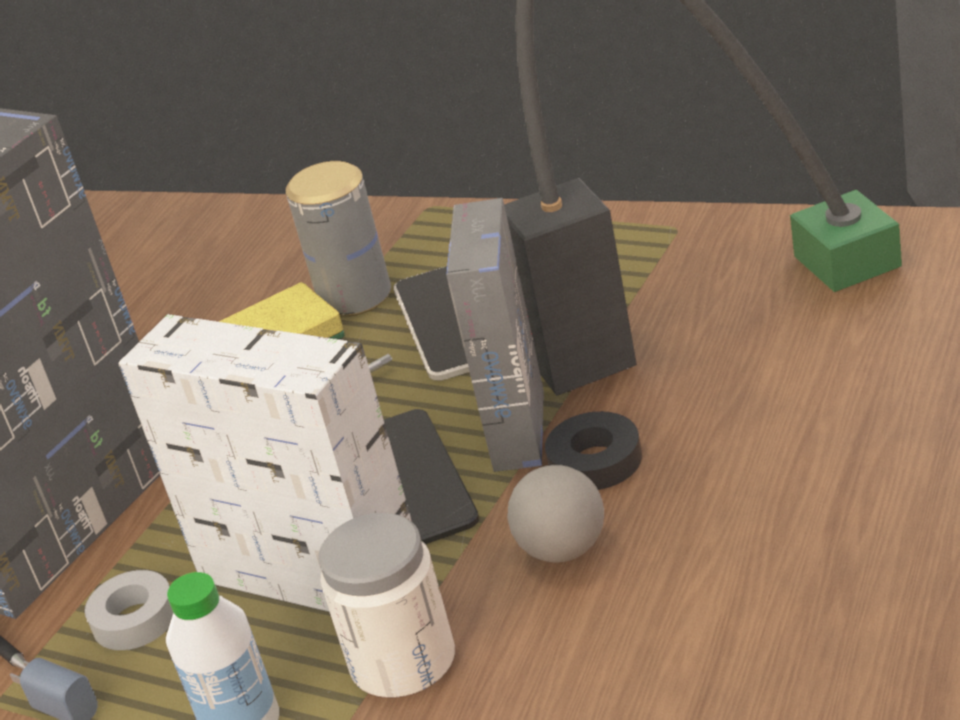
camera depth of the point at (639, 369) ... 1405mm
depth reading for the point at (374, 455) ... 1177mm
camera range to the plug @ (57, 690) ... 1176mm
